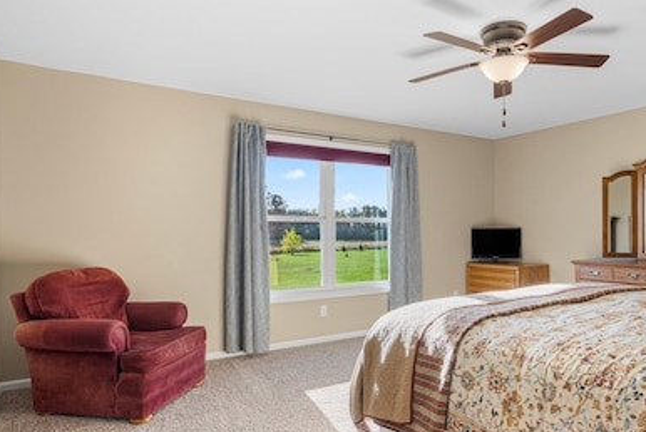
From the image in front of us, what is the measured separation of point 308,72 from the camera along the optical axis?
3722 millimetres

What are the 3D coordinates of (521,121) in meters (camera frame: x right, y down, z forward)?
(2.26, -1.06, 5.06)

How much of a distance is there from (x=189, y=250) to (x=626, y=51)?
382 cm

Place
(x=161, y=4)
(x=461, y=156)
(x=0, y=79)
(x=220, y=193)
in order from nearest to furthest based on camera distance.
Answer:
1. (x=161, y=4)
2. (x=0, y=79)
3. (x=220, y=193)
4. (x=461, y=156)

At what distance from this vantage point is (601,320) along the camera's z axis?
195cm

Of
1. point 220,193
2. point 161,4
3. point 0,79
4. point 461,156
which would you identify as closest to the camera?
point 161,4

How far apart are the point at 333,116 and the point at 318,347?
95.8 inches

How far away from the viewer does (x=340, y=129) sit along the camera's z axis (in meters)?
5.00

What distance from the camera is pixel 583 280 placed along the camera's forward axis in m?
4.47

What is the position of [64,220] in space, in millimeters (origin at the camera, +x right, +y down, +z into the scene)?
(-2010, 44, 3833)

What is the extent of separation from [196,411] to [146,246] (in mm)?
1595

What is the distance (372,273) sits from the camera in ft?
17.6

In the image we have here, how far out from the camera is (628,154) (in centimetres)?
448

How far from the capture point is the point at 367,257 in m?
5.33

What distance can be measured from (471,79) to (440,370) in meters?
2.66

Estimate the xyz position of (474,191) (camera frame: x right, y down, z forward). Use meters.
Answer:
(2.00, -0.31, 5.86)

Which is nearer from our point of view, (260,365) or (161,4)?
(161,4)

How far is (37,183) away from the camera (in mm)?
3765

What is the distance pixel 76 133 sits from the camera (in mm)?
3897

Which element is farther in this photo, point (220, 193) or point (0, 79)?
point (220, 193)

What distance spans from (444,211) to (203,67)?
3.28m

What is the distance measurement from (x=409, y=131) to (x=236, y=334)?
2.99m

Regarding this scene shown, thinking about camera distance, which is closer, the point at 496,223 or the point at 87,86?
the point at 87,86
